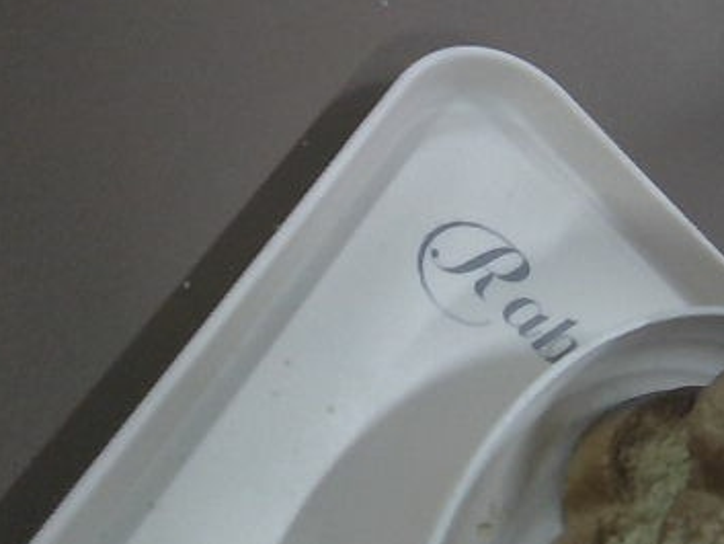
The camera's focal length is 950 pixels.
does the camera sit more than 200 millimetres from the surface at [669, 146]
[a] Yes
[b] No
a
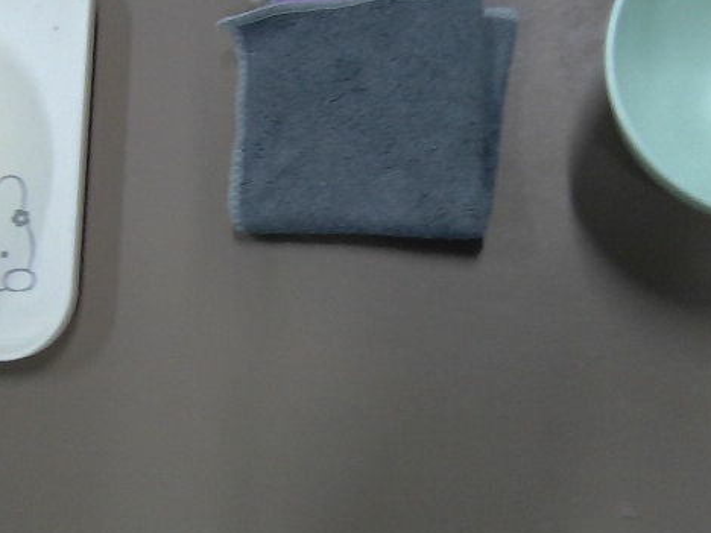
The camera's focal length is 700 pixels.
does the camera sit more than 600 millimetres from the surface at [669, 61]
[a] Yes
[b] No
b
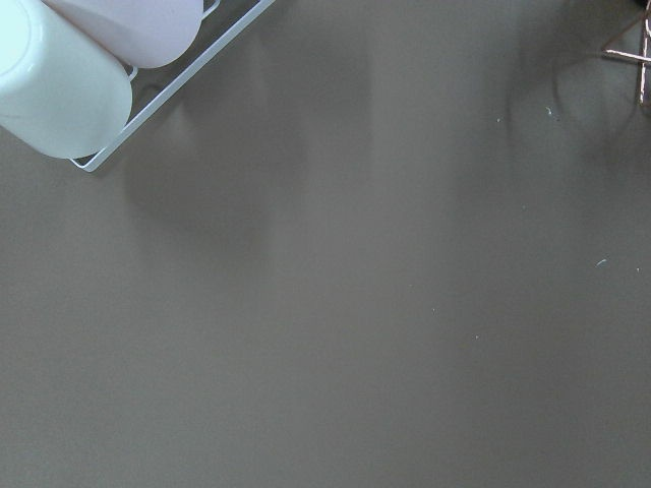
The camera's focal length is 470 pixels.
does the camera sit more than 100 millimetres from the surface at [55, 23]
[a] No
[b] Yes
b
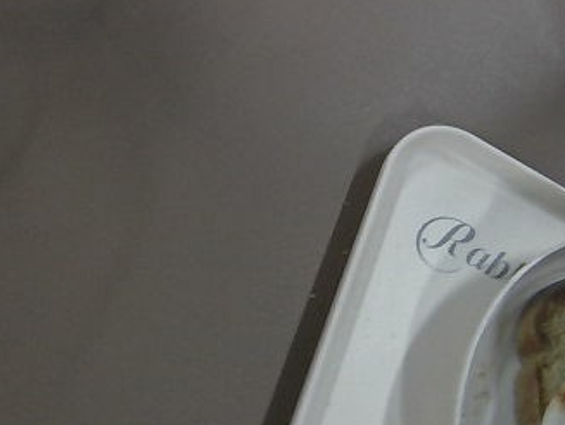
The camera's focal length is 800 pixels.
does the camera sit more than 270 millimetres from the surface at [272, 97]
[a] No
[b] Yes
b
